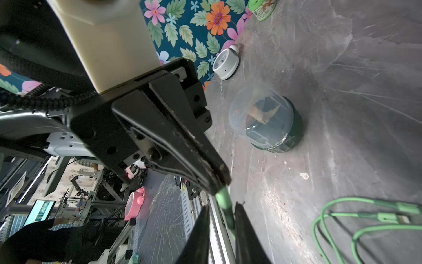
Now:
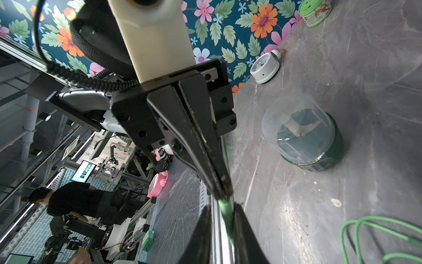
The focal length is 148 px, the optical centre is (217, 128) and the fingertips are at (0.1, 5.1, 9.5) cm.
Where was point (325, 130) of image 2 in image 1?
[285, 113]
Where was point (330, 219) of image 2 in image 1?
[302, 192]
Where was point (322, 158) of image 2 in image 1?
[287, 139]
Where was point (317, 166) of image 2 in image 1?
[283, 147]
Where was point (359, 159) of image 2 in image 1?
[316, 133]
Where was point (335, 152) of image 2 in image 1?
[296, 131]
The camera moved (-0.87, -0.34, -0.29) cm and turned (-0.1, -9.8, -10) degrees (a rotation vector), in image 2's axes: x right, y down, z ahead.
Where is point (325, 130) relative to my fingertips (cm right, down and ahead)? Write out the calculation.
In image 1: (285, 113)
Lens distortion: small
With the camera's turn undone = (285, 113) rotated by (0.1, 9.8, 10) degrees = (320, 127)
Disparity in x = 320 − 325 = -5 px, too small to triangulate
Estimated depth ≈ 19.2 cm
Right of the camera = (x − centre x) × depth ÷ focal length = (325 − 217) × 19.2 ÷ 148 = 14.0 cm
Down from the camera = (y − centre y) × depth ÷ focal length = (130 − 128) × 19.2 ÷ 148 = 0.3 cm
Offset = (right, down, depth) − fingertips = (14.0, 0.3, 19.2) − (0.1, 5.1, 9.5) = (13.9, -4.8, 9.7) cm
Would closing now pinch that exact spot? no
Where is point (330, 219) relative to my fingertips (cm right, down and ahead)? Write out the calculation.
In image 1: (302, 192)
Lens distortion: small
With the camera's turn undone = (302, 192) rotated by (0.1, 9.8, 10) degrees = (325, 217)
Disparity in x = 325 − 330 = -5 px, too small to triangulate
Estimated depth ≈ 20.7 cm
Right of the camera ≈ 15.7 cm
Down from the camera ≈ 11.9 cm
Offset = (right, down, depth) − fingertips = (15.7, 11.9, 20.7) − (0.1, 5.1, 9.5) = (15.6, 6.8, 11.2) cm
Would closing now pinch that exact spot? no
